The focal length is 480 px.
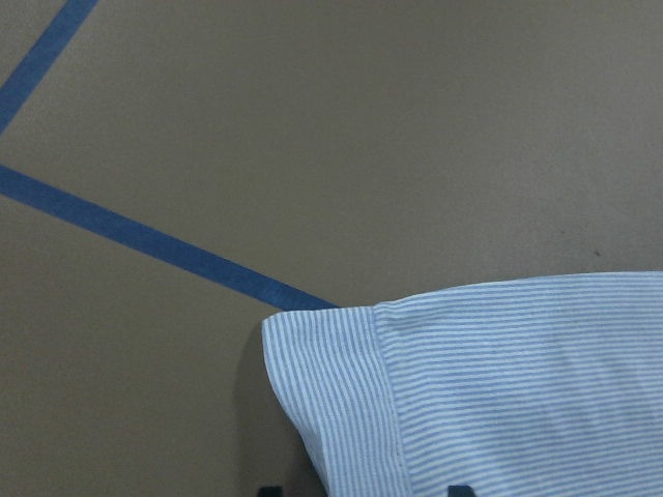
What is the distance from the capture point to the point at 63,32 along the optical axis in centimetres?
19.3

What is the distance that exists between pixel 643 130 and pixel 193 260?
0.25 meters

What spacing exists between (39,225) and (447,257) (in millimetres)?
159

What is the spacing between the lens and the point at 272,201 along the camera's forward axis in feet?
0.64

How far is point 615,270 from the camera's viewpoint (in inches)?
9.18

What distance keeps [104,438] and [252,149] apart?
0.12 meters

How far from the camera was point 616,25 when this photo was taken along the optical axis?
29.0 cm

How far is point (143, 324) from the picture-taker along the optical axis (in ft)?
0.55

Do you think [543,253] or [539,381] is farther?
[543,253]

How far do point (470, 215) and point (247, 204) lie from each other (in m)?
0.10

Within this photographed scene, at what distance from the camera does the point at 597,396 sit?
0.21 meters

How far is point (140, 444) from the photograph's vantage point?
0.515ft

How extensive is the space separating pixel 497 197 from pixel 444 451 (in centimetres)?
11.7

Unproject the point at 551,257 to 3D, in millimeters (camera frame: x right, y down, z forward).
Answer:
(102, 3, 225)

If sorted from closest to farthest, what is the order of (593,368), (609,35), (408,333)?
1. (408,333)
2. (593,368)
3. (609,35)

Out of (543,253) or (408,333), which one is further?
(543,253)

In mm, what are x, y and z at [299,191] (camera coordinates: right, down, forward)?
(-13, -25, 200)

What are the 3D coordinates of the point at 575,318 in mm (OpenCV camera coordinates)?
(109, 30, 216)

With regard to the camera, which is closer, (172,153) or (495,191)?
(172,153)

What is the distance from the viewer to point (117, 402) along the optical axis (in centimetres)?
15.9

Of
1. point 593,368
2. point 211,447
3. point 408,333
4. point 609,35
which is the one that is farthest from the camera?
point 609,35

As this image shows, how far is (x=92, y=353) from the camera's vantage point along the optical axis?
16.1cm

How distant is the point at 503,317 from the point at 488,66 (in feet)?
0.43
